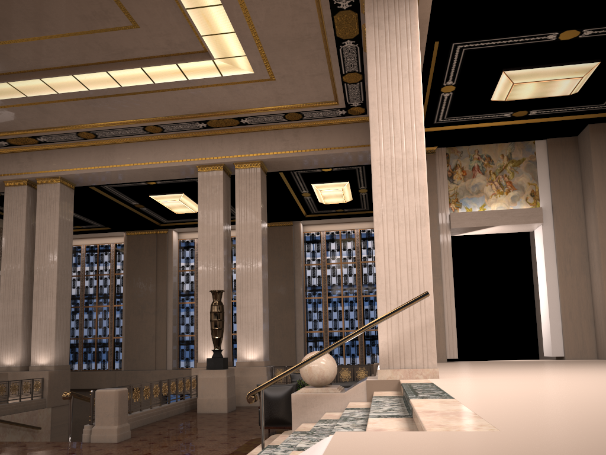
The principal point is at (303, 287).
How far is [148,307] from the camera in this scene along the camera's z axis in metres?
21.0

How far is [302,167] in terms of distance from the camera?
1444 cm

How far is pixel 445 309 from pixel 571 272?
3.04 metres

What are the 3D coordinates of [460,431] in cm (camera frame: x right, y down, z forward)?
(74, 67, 244)

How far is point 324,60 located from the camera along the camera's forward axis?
10.8 metres

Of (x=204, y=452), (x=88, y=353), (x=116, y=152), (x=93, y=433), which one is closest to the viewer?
(x=204, y=452)

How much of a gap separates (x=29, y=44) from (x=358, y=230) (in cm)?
1317

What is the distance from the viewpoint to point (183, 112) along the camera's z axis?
42.8ft

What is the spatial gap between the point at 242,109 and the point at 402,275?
321 inches

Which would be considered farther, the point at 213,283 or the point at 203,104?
the point at 213,283

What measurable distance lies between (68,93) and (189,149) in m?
3.20

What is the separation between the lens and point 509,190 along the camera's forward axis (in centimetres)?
1286

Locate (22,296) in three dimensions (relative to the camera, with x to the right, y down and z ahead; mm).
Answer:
(-7794, 252, 14471)

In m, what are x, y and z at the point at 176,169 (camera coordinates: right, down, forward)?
(-3.49, -3.23, 14.33)

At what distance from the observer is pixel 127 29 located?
32.3 ft

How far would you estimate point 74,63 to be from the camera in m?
11.0

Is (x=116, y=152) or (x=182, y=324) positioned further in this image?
(x=182, y=324)

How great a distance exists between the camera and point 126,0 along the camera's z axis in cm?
904

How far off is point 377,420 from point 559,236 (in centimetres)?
1052

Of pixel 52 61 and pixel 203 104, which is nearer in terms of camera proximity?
pixel 52 61

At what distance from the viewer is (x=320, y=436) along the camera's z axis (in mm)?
4711

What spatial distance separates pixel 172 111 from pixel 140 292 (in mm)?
9941

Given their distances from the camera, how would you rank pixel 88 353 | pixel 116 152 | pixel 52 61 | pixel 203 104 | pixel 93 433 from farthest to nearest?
pixel 88 353 → pixel 116 152 → pixel 203 104 → pixel 52 61 → pixel 93 433
